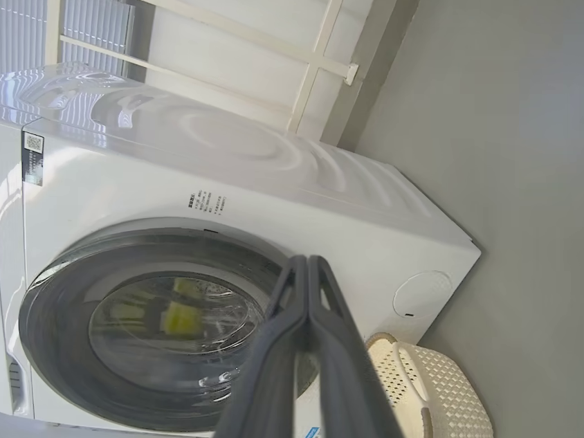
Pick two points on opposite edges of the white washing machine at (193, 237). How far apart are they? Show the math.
Real size ≈ 61.9 cm
Endpoints: (176, 432), (205, 105)
Size in the image = √((205 - 176)² + (432 - 105)²) = 328 px
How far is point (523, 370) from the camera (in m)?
0.448
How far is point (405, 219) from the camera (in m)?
0.545
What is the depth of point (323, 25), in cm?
105.9
